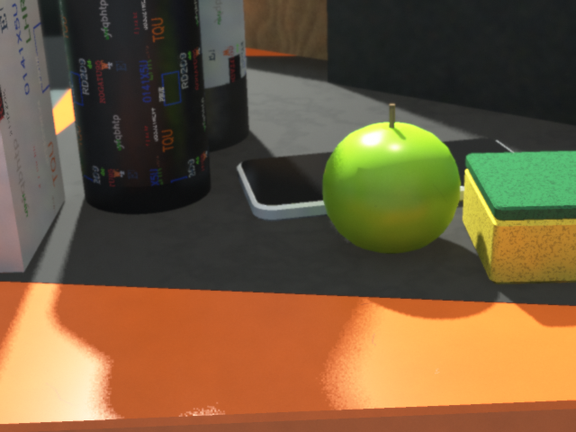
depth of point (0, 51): 13.8 in
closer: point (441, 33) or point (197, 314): Point (197, 314)
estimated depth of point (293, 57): 29.8 in
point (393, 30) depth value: 24.2 in
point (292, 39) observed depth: 27.8 in
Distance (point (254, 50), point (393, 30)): 8.1 in
